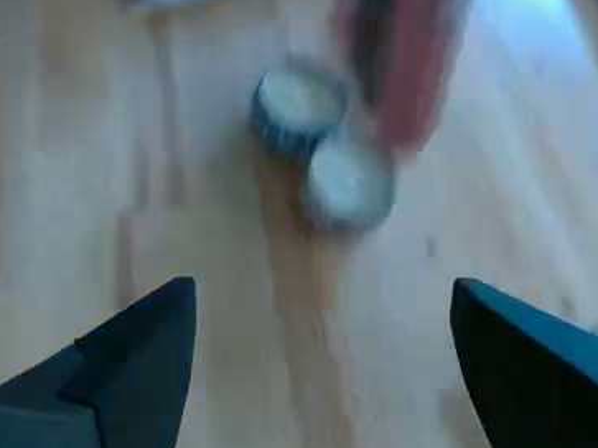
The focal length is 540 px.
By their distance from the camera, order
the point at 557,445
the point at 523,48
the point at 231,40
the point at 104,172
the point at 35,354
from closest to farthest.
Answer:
1. the point at 557,445
2. the point at 35,354
3. the point at 104,172
4. the point at 231,40
5. the point at 523,48

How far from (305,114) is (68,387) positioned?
28.6 centimetres

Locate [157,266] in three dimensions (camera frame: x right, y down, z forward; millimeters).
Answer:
(-80, 23, 296)

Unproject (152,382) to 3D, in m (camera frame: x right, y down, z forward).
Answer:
(-0.022, 0.024, 0.079)

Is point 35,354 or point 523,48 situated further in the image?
point 523,48

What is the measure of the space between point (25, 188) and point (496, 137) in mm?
334

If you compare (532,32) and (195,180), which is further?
(532,32)

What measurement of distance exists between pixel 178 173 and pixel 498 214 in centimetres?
22.4

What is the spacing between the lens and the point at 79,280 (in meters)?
0.28

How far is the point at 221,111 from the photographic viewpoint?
353 millimetres

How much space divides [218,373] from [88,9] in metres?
0.26

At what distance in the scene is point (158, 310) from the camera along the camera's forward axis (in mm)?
85

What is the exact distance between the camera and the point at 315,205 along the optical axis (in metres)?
0.30

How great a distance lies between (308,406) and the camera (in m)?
0.28

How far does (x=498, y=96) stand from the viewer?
0.43 metres

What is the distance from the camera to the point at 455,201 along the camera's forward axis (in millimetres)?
373

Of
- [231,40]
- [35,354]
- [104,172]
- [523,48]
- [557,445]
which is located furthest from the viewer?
[523,48]

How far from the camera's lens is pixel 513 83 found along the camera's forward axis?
0.45 m

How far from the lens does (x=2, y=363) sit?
9.99 inches

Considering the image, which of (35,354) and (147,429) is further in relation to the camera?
(35,354)

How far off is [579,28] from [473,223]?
0.28m

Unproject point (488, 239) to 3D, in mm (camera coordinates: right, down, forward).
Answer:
(130, 11, 366)

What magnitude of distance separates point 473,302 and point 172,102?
0.955ft
